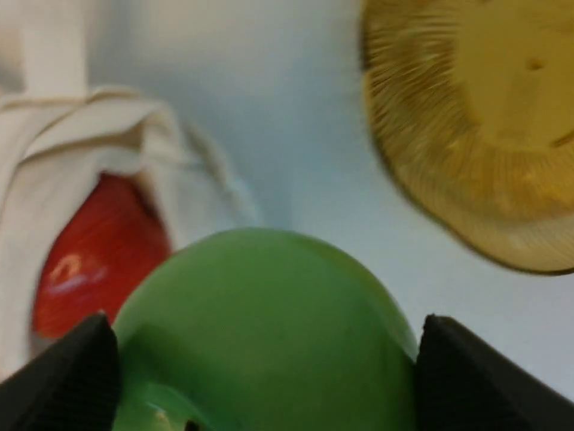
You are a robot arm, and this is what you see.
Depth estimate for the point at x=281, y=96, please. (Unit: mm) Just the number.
299
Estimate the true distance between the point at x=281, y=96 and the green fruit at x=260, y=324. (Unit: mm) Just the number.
215
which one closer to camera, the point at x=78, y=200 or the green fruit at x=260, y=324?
green fruit at x=260, y=324
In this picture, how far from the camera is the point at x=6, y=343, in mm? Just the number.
227
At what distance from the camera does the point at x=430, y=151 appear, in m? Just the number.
0.307
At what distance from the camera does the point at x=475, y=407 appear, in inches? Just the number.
3.6
